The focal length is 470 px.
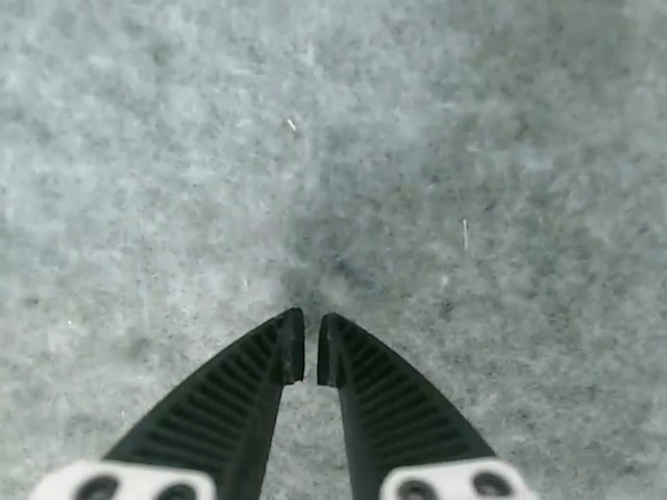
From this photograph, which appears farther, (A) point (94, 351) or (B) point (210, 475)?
(A) point (94, 351)

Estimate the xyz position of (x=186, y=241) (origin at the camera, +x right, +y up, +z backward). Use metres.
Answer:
(-0.040, 0.002, -0.120)

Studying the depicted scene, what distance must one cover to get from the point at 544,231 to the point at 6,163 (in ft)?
0.443

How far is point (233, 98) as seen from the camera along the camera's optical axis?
11.3 cm

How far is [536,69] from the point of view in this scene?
4.51 inches

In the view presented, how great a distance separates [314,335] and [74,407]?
0.069m

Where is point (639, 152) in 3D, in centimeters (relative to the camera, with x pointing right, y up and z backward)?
(7.4, 2.5, -11.9)

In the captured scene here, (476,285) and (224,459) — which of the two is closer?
(224,459)

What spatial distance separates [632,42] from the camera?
0.374ft

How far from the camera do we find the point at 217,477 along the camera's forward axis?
0.077m

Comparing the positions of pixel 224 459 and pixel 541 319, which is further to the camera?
pixel 541 319

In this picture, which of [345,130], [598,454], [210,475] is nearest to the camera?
[210,475]

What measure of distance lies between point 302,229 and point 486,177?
48mm

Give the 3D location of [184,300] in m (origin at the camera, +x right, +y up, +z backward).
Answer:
(-0.042, -0.013, -0.123)

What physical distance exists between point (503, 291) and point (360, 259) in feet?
0.128

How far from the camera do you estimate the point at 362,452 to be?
8.6 centimetres

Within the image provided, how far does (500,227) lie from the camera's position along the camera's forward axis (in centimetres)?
12.1

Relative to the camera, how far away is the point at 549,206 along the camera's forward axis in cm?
12.0

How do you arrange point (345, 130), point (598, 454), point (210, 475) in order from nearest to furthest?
point (210, 475), point (345, 130), point (598, 454)

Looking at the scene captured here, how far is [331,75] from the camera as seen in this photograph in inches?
4.45

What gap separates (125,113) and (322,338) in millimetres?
72

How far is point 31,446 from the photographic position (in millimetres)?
132

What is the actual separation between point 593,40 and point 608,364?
0.084 m
